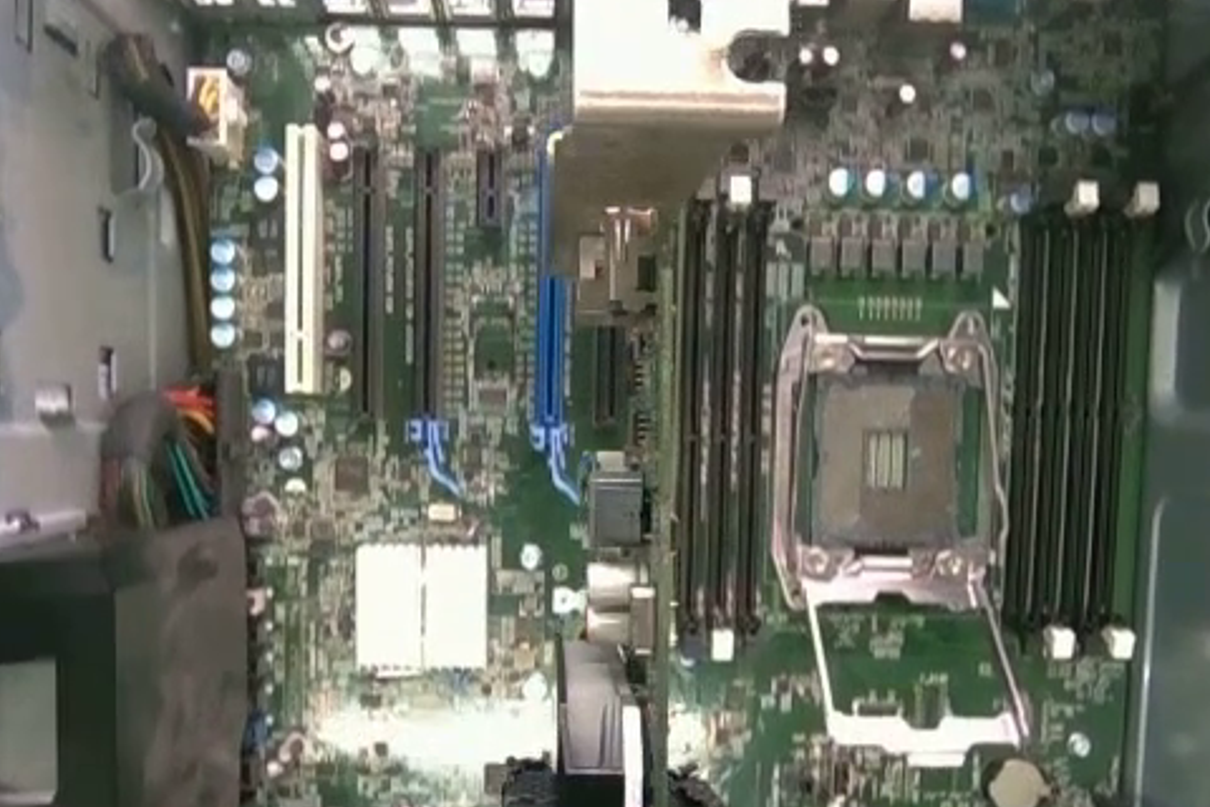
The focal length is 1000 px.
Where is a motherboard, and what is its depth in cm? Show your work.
Location: (853, 412)
Opposite edges: (253, 414), (1140, 414)
Apparent span = 1140 − 253 = 887 px
Physical span ≈ 30.3 cm
Distance from the camera = focal length × physical span / apparent span = 1000 × 30.3 / 887 = 34.2 cm
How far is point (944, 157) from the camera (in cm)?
33.4
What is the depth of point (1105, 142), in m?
0.334
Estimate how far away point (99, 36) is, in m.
0.268
